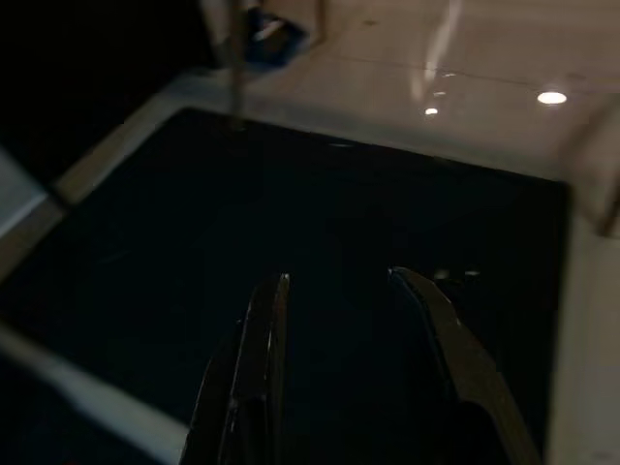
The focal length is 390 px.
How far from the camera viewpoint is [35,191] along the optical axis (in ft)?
3.420

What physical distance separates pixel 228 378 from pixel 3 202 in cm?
118.9

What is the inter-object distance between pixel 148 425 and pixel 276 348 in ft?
2.751

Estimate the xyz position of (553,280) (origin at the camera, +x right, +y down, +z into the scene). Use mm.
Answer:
(500, 115, 799)

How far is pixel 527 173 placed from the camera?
955 mm

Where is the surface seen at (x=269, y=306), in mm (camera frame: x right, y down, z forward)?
(-9, 18, 88)

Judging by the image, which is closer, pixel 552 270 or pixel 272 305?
pixel 272 305

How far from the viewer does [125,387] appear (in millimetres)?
812

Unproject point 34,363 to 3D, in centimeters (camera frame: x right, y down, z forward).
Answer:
(-61.5, 31.1, 87.0)

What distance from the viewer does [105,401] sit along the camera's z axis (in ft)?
2.640

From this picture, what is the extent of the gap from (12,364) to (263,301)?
106.8 centimetres

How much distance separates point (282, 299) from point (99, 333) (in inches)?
37.35

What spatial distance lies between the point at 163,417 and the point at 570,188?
1021mm

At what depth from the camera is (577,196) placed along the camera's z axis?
35.35 inches

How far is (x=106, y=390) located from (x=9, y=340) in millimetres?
298

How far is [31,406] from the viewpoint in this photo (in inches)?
32.49

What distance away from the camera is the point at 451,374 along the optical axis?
0.232 ft

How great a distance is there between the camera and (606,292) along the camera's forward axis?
0.777 m

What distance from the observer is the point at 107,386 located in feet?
2.693
